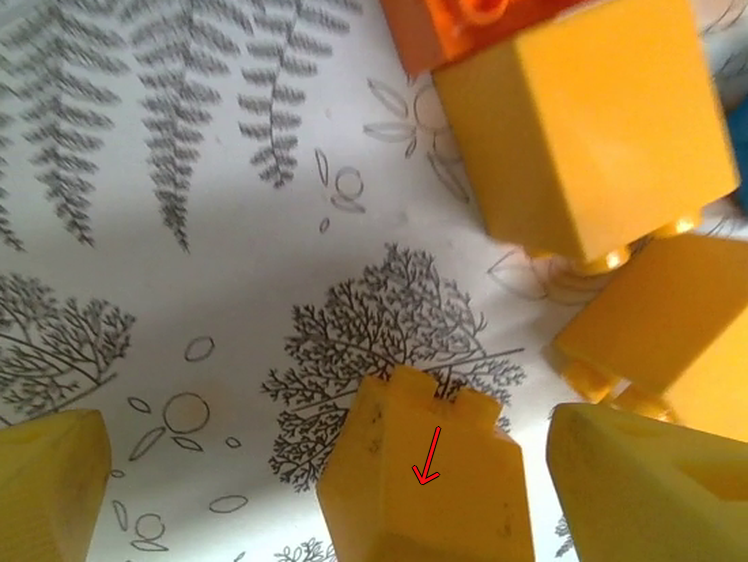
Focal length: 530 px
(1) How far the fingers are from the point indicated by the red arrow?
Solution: 18 mm
